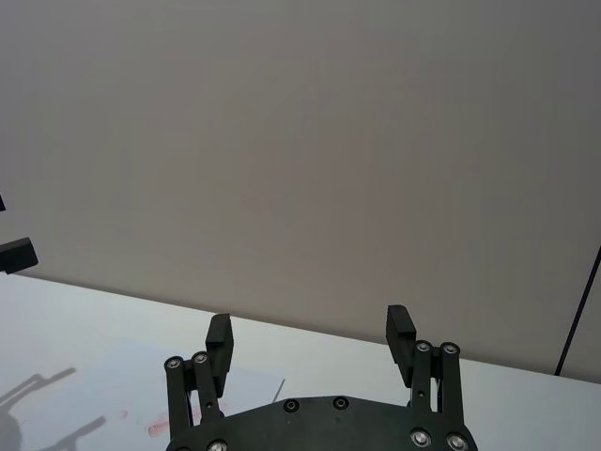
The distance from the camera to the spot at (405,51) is 30 cm.
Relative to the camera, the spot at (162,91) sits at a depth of 38 cm.
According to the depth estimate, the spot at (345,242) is 40 cm from the camera.
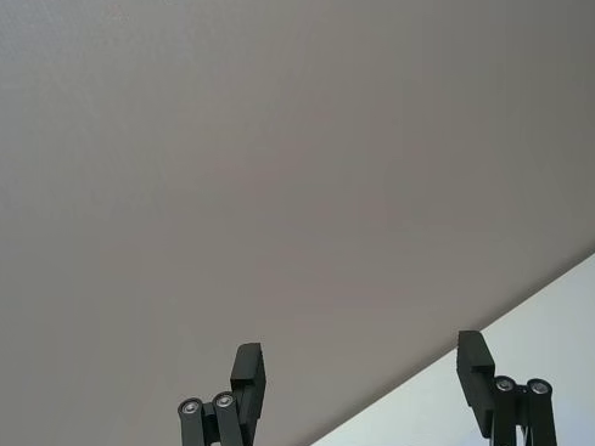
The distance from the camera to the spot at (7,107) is 27 cm.
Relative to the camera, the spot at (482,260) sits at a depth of 44 cm.
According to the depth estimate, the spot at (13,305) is 29 cm from the camera.
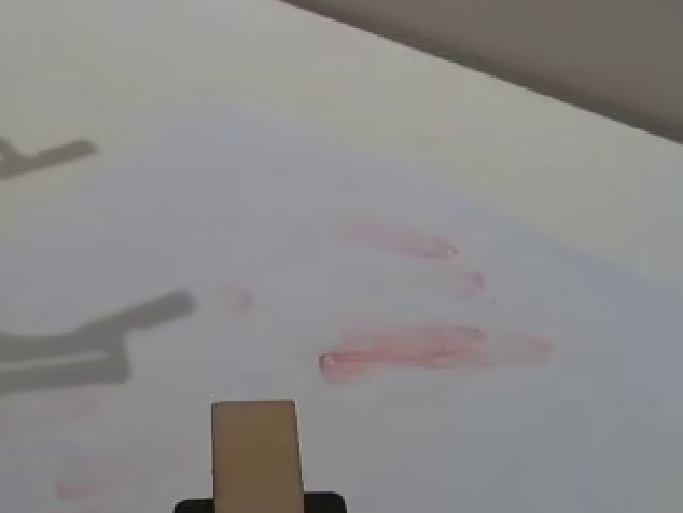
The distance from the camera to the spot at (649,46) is 35 cm.
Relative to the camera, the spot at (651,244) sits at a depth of 31 cm.
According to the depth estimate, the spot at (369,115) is 35 cm from the camera.
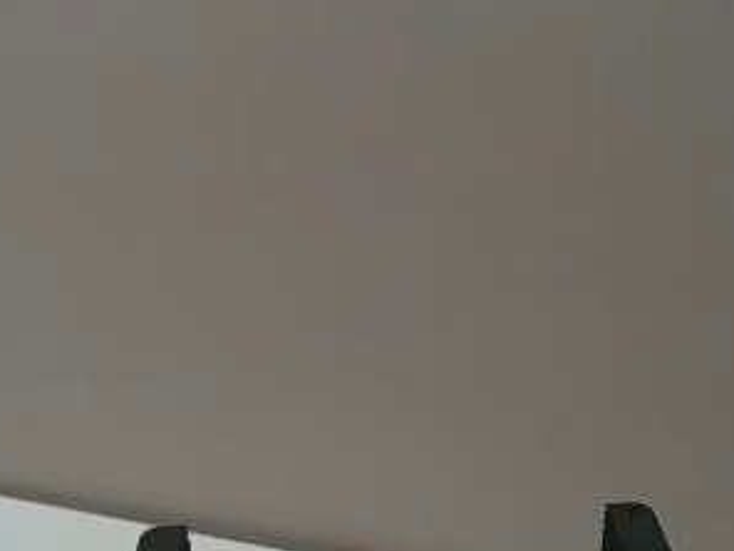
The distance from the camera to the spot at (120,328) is 45 cm.
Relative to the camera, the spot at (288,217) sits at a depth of 40 cm.
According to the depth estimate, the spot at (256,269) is 42 cm from the camera.
